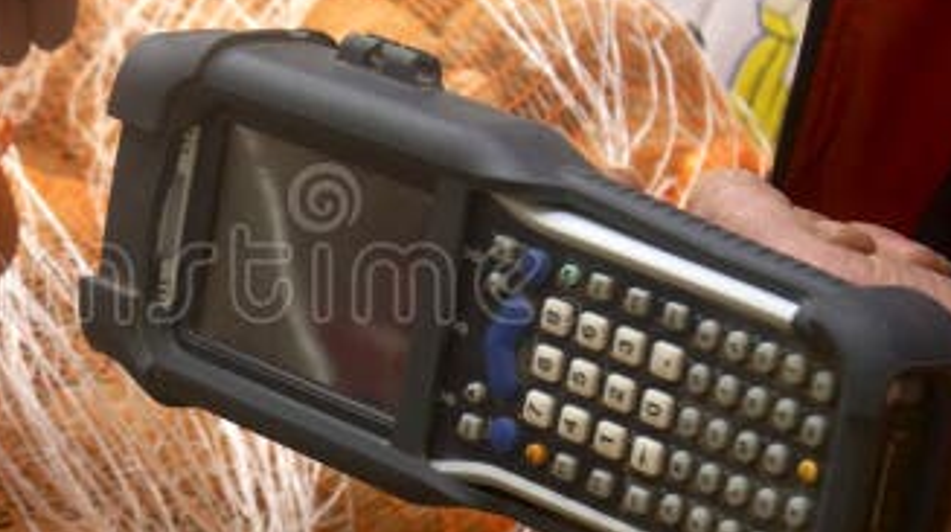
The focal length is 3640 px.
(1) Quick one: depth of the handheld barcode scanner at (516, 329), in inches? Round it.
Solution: roughly 37 inches
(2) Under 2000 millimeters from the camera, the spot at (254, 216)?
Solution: yes
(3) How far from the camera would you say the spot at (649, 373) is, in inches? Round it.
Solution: roughly 36 inches
